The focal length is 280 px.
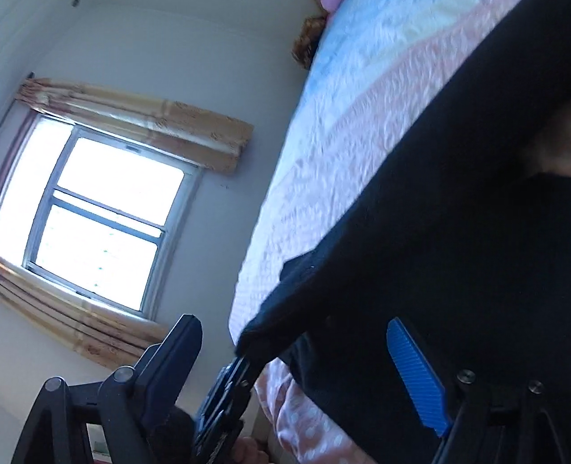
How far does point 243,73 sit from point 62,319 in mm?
1889

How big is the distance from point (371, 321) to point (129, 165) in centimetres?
170.4

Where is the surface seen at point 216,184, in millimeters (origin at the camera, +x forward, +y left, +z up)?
(1523, 396, 270)

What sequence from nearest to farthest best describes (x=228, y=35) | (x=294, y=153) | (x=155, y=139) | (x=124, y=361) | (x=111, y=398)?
(x=111, y=398)
(x=294, y=153)
(x=124, y=361)
(x=155, y=139)
(x=228, y=35)

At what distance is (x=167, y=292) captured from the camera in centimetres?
138.1

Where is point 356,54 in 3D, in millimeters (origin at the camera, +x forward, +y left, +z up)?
(404, -123, 317)

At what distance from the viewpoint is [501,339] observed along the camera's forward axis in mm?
84

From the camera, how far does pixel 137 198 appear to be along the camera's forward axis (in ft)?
4.757

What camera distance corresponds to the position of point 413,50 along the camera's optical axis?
231mm

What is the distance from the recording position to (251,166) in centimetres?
157.2

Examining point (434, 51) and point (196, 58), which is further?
point (196, 58)

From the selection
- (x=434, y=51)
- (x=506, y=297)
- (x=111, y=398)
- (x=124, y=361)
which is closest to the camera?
(x=111, y=398)

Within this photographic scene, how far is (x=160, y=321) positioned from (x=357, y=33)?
152.0 centimetres

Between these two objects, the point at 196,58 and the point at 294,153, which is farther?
the point at 196,58

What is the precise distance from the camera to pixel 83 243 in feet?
4.332

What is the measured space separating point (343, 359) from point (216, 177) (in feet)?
4.840

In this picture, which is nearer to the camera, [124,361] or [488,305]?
[488,305]

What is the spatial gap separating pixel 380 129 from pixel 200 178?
1.383 m

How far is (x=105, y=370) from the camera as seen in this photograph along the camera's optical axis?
1.166 m

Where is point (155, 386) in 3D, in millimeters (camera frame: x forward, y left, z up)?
(64, 38, -45)

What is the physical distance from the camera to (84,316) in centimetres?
113.1

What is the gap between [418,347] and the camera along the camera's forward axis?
82mm

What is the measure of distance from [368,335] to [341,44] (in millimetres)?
751
